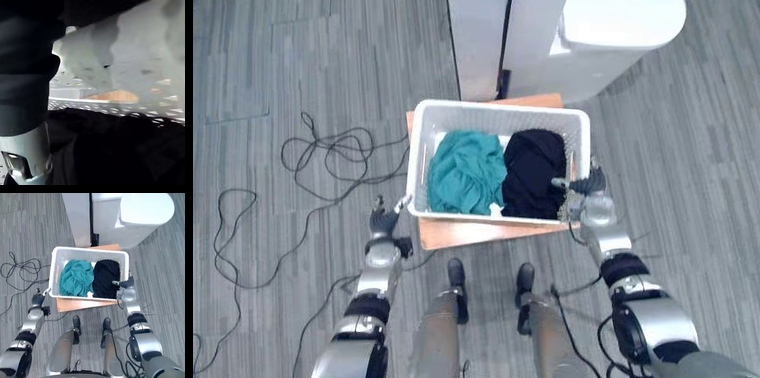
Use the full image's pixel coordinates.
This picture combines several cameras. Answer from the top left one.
### I'd like to know the distance between the point at (44, 37) and the black garment near (132, 165).
~102mm

### How far are the point at (111, 22) and the point at (117, 62) from each other?
My estimate is 17mm.

### Camera-to-black garment near (132, 165) range?
Somewhere near 106mm.

### What distance is the point at (111, 22) from the camera at?
It's about 58mm away.

### Could you estimate how far the point at (97, 60) is from the camera?
Around 72mm.

### What's the distance from my viewpoint to the point at (117, 62)?
It's 68mm away.

### Going by depth from the camera, is the point at (55, 170) the nearer one relative to the point at (44, 37)?
no

